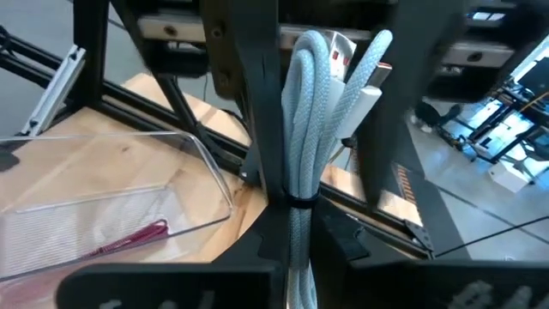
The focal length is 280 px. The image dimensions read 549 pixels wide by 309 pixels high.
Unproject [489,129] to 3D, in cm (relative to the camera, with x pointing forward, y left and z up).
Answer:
(398.5, -314.0, 39.2)

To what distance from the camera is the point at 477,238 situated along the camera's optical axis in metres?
2.435

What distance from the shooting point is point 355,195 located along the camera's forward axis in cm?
64.0

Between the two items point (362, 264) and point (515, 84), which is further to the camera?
point (515, 84)

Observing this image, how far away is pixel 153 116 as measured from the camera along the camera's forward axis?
53.5 cm

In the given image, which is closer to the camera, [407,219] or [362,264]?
[362,264]

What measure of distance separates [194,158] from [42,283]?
0.278 meters

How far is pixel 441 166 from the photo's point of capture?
3279 mm

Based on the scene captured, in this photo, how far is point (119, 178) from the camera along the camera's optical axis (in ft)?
1.372

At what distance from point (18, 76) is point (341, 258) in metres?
0.645

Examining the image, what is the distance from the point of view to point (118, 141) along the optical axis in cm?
46.8

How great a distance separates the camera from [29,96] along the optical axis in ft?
1.510

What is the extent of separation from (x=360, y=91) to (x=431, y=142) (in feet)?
13.950

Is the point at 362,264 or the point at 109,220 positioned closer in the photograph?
the point at 362,264

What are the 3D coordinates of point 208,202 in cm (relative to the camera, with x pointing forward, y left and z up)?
(45.5, 10.7, -7.7)

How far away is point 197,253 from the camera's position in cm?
38.5

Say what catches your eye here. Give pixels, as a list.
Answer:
- pale cable (311, 128)
